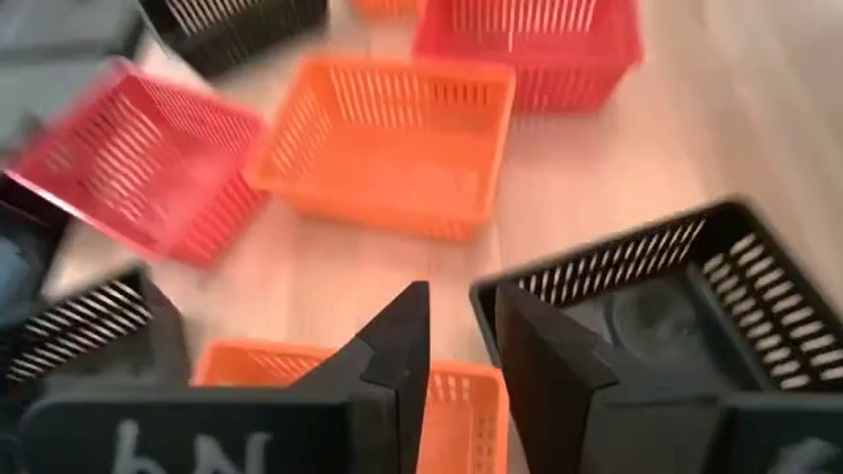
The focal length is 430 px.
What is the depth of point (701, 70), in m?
0.313
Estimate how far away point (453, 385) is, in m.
0.211
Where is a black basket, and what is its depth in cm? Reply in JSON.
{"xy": [217, 32], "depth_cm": 36.0}
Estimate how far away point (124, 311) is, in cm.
26.5
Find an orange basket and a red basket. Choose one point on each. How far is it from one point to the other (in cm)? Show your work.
Orange basket: at (382, 150), depth ≈ 31.1 cm
Red basket: at (567, 40), depth ≈ 34.5 cm
Difference in the image plane ≈ 17.6 cm
Depth difference = 34.5 − 31.1 = 3.4 cm
Total distance = √(difference in the image plane² + depth difference²) = √(17.6² + 3.4²) = 17.9 cm
